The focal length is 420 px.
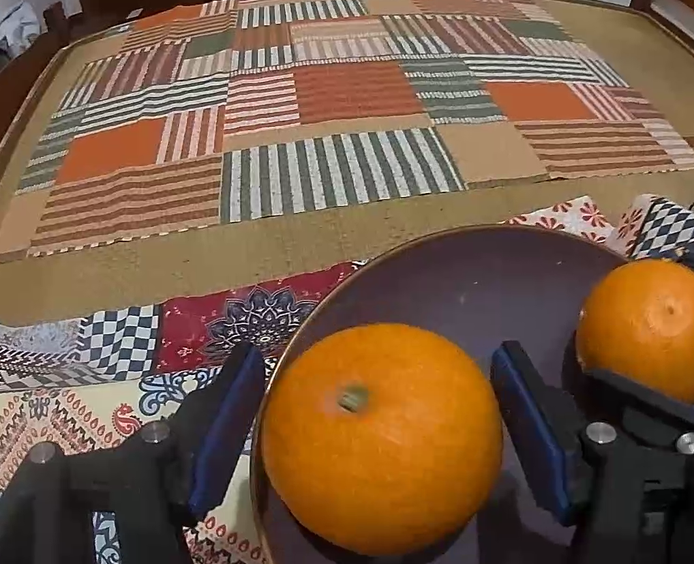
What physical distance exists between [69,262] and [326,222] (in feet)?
1.044

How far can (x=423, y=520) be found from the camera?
82mm

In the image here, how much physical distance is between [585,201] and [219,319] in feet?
1.484

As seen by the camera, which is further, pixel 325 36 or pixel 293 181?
pixel 325 36

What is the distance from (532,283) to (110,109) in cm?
71.3

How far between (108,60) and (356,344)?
0.928 metres

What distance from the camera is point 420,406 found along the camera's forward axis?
91 millimetres

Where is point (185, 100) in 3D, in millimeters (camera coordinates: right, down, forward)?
(-264, -282, 592)

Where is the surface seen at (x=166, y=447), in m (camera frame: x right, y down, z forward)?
(-0.035, 0.032, 0.071)

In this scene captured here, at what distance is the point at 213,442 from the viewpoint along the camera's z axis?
0.077 m

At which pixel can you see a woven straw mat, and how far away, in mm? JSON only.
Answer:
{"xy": [310, 225], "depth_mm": 448}

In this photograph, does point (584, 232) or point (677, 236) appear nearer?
point (677, 236)

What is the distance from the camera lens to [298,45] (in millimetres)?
685

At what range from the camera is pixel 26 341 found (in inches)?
14.42

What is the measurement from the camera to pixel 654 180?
49.2 centimetres

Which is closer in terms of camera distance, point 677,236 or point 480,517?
point 480,517

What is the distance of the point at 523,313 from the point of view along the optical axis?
0.166 meters

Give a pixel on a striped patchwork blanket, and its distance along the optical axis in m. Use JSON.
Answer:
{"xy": [345, 108], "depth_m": 0.565}

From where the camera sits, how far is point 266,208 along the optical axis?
1.513 ft
